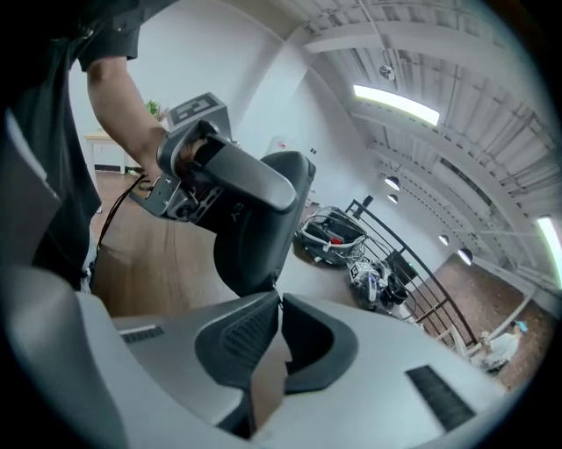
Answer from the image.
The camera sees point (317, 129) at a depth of 240.5 cm.
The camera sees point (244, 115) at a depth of 146.6 cm.
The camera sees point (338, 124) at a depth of 252.0 cm.
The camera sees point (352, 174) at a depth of 410.4 cm.
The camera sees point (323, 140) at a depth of 268.3 cm.
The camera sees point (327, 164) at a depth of 326.2 cm.
